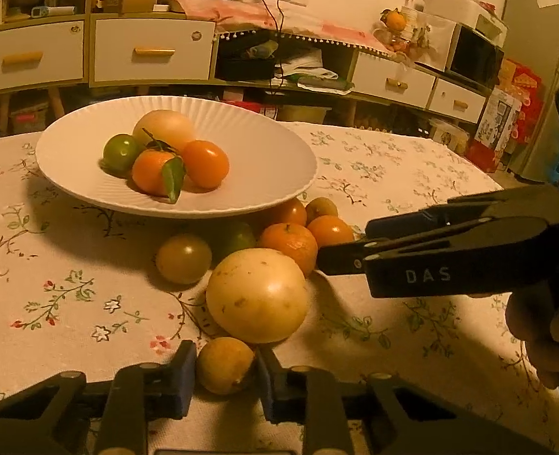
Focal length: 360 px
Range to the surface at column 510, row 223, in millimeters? 137 mm
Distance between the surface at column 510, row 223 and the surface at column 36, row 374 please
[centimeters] 22.0 cm
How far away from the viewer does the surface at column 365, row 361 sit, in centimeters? 18.2 cm
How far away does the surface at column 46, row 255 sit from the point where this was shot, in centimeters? 18.6 cm
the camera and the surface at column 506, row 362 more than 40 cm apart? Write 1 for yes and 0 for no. 0
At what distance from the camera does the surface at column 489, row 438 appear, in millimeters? 55 mm
